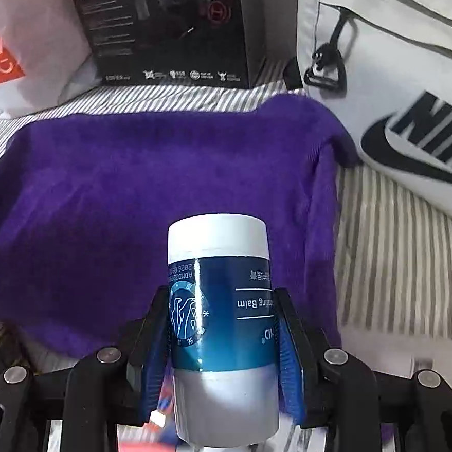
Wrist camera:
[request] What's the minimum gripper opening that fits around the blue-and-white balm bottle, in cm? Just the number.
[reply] 3.2
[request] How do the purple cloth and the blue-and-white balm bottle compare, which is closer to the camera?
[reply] blue-and-white balm bottle
